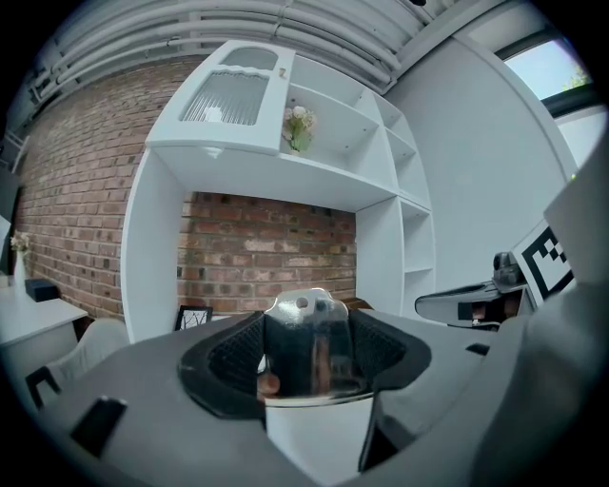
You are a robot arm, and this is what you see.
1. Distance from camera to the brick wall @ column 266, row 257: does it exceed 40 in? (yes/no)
No
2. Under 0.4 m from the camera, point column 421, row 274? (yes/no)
No
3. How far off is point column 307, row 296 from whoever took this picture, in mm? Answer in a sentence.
Measured from the camera, point column 307, row 296 is 88 mm away.
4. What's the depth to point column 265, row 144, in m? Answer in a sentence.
In camera coordinates, point column 265, row 144 has a depth of 0.251 m.
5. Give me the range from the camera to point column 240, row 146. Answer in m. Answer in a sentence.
Seen from the camera, point column 240, row 146 lies at a depth of 0.241 m.
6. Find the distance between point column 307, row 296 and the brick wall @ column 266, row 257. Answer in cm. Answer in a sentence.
The distance of point column 307, row 296 from the brick wall @ column 266, row 257 is about 49.5 cm.
